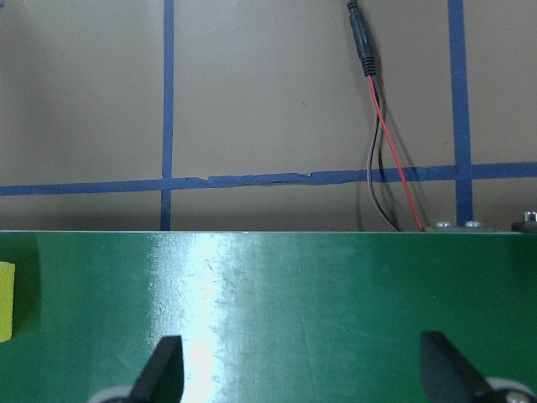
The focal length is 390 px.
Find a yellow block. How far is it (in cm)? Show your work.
Location: (6, 268)
Edge pixels: (7, 263), (7, 339)
Size in the image = 339 - 263 = 76 px
Real size ≈ 5.9 cm
Depth = focal length · real size / size in the image = 390 · 5.9 / 76 = 30.3 cm
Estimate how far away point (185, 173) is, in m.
0.336
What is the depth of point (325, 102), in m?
0.297
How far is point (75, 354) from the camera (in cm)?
28.0
